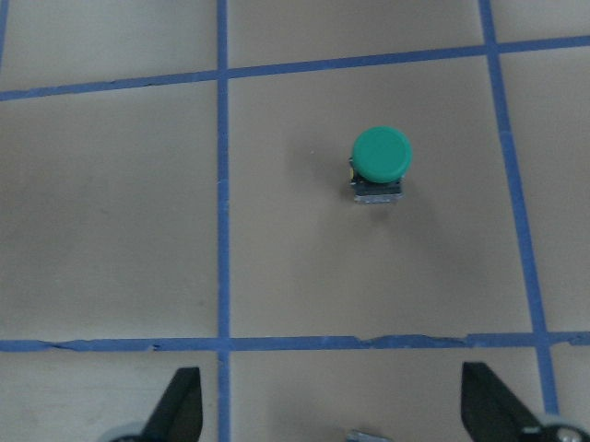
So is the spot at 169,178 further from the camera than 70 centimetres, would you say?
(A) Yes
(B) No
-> B
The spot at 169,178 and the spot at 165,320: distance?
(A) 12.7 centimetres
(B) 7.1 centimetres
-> A
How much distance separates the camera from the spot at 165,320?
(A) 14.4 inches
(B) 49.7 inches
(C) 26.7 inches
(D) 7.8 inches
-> A
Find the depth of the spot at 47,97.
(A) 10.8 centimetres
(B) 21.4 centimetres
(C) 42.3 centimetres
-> C
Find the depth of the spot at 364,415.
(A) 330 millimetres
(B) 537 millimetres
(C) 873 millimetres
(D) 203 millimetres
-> A
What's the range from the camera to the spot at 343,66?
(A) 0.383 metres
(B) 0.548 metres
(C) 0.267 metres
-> A
